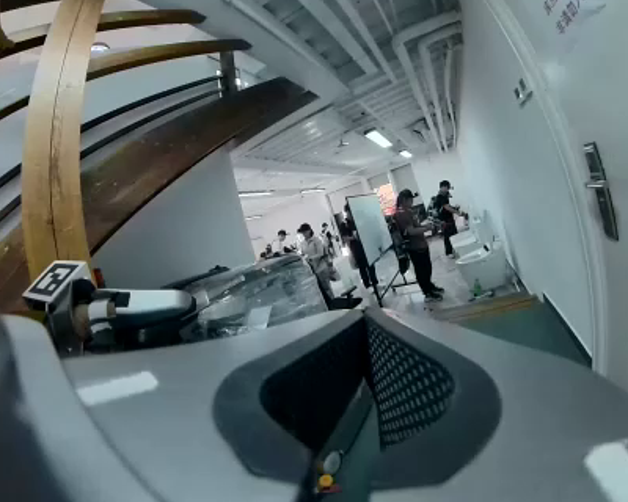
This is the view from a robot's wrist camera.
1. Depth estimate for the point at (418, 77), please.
5.6 feet
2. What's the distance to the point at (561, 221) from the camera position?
2.6 feet
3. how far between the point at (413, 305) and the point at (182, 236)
9.4 feet
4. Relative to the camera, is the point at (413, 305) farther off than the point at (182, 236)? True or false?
True
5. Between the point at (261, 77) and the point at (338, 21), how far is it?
8.1 feet
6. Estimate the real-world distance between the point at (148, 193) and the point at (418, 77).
7.5 feet
